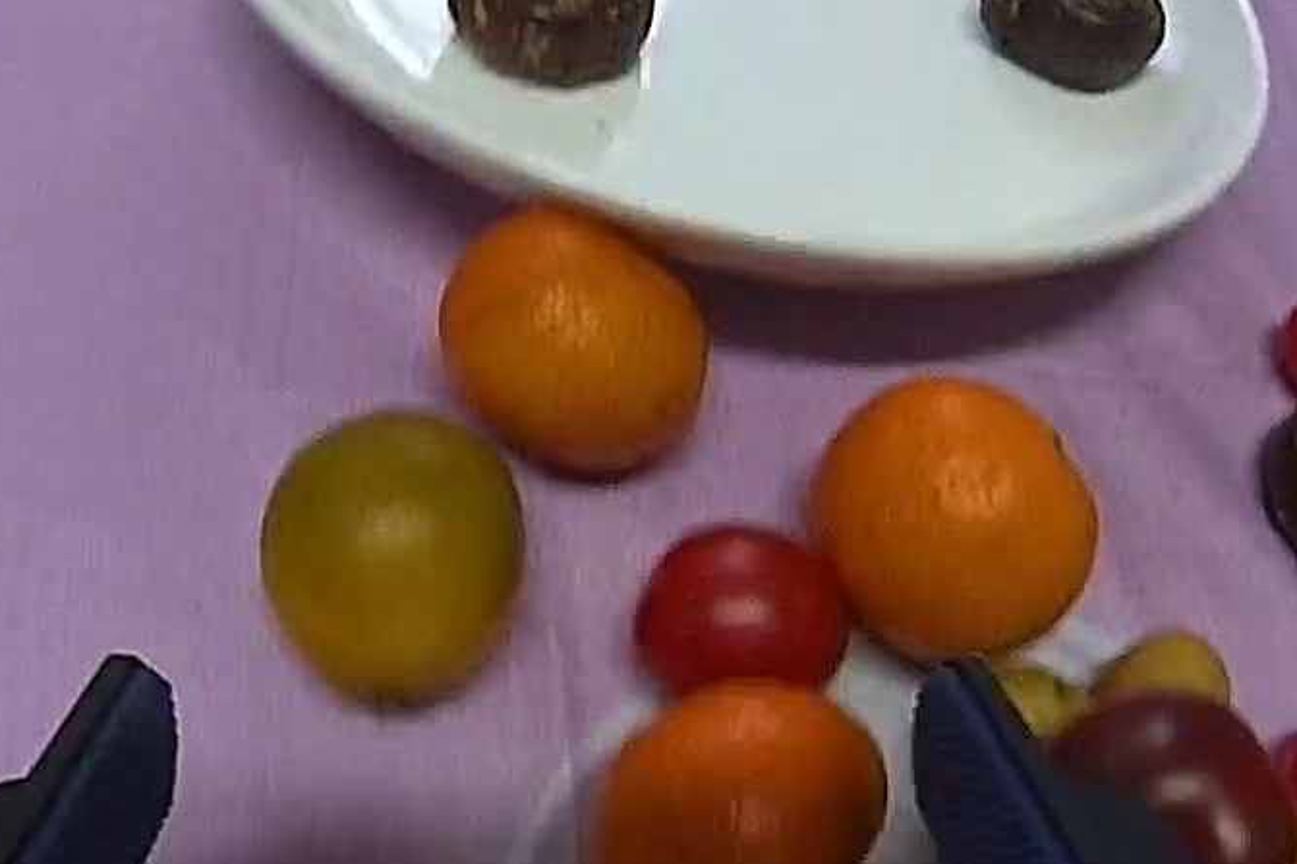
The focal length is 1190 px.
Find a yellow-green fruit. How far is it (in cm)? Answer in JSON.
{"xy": [391, 551], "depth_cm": 15.4}
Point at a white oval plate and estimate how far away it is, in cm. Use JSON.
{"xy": [752, 180], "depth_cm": 23.1}
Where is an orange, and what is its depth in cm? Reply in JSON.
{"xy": [731, 830], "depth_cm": 12.8}
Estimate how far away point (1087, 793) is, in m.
0.09
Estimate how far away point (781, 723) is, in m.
0.14
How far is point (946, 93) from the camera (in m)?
0.26
